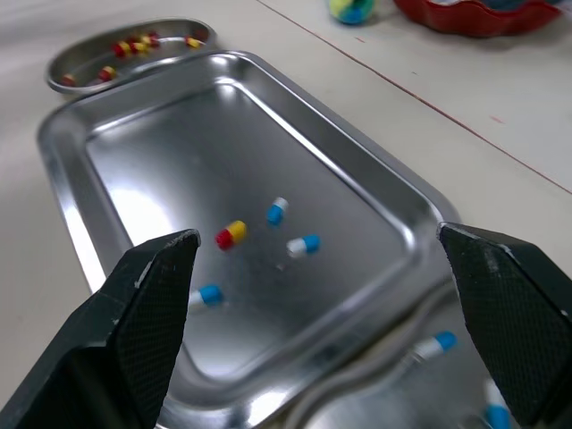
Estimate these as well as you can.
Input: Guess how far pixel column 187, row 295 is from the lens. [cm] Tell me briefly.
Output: That's 8.8 centimetres.
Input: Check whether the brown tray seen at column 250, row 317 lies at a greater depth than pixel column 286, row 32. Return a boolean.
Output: I can't tell, because I don't see any brown tray.
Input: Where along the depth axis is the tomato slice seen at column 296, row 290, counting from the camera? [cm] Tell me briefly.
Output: I don't see a tomato slice.
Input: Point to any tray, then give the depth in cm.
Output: column 180, row 152, 29.5 centimetres
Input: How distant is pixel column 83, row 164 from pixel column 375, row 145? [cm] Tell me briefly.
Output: Just about 23.5 centimetres.
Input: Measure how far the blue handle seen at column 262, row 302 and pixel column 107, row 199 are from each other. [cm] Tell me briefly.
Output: I can't spot any blue handle.
